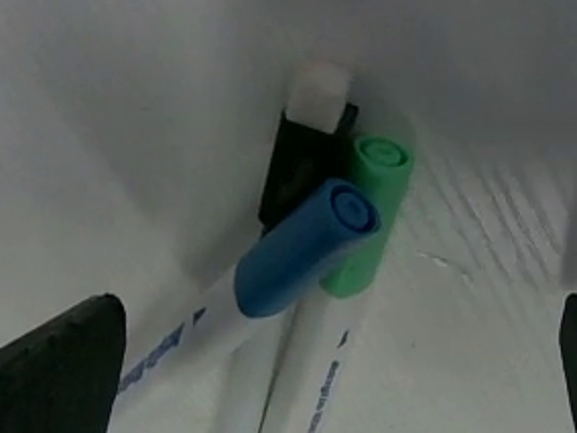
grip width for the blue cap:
1.1 cm.
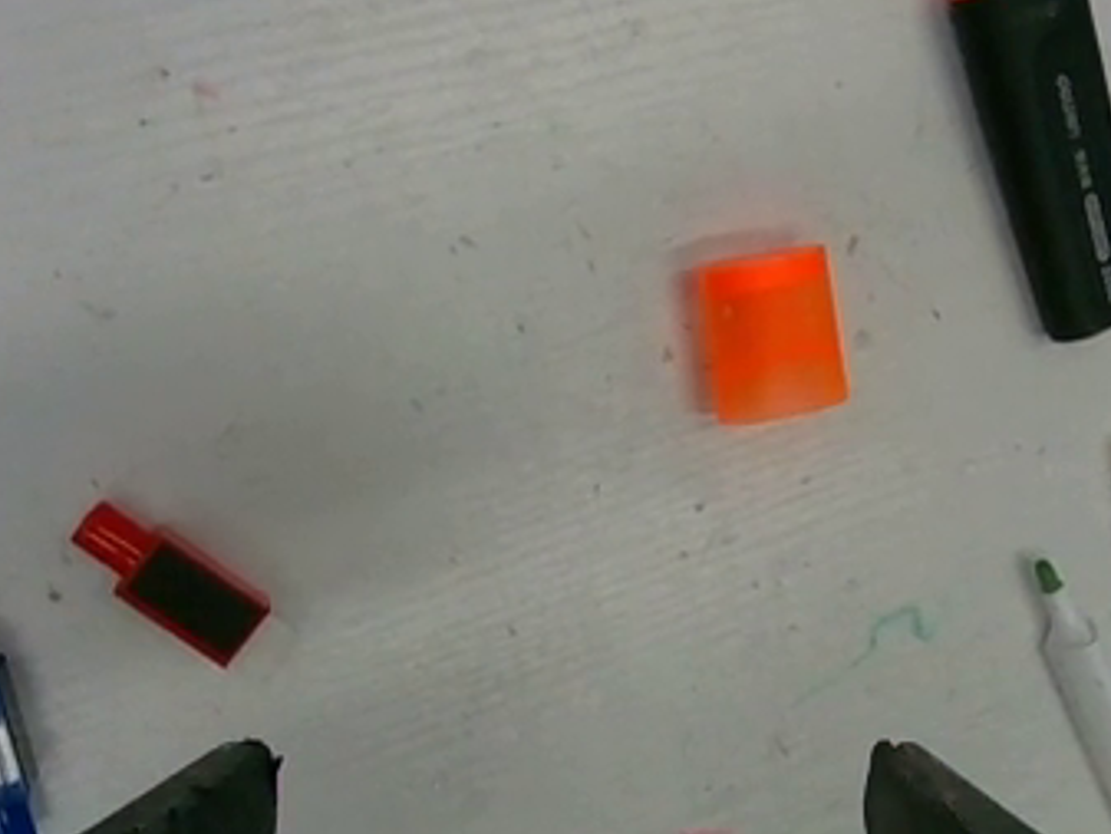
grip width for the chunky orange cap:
2.5 cm.
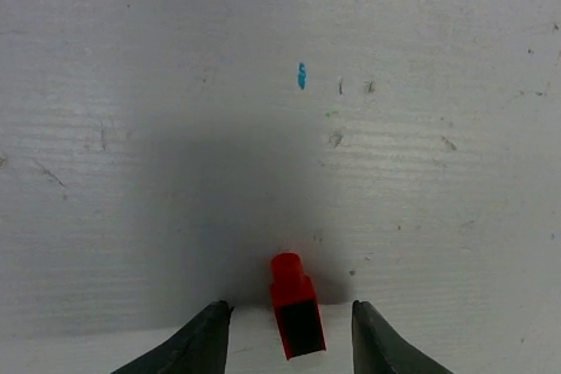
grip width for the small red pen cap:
1.3 cm.
